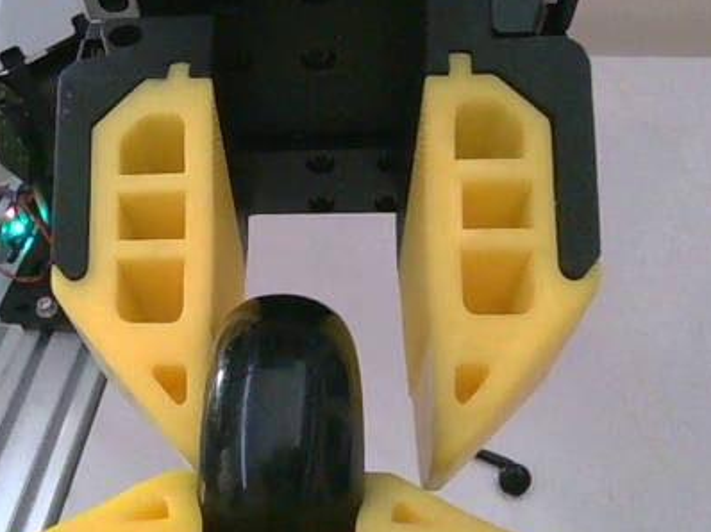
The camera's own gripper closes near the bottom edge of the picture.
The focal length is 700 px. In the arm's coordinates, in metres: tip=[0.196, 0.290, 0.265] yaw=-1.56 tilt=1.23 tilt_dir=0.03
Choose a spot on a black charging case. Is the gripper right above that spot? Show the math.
Black charging case: at (277, 407)
Spot straight below the gripper: (283, 515)
Offset right in the image ~ 0.000 m
Offset up in the image ~ 0.003 m
Image right, in the arm's axes = (cos(yaw), sin(yaw)) = (cos(-1.56), sin(-1.56)) = (0.011, -1.000)
Image up, in the arm's axes = (-sin(yaw), cos(yaw)) = (1.000, 0.011)
Move = offset right * image right + offset up * image up = 0.000 * (0.011, -1.000) + 0.003 * (1.000, 0.011) = (0.003, 0.000) m
Goal = tip + move = (0.196, 0.290) + (0.003, 0.000) = (0.199, 0.290) m
Length of the move = sqrt(0.003**2 + 0.000**2) = 0.003 m
Lined up (within 0.02 m)? 0.003 < 0.02, so yes
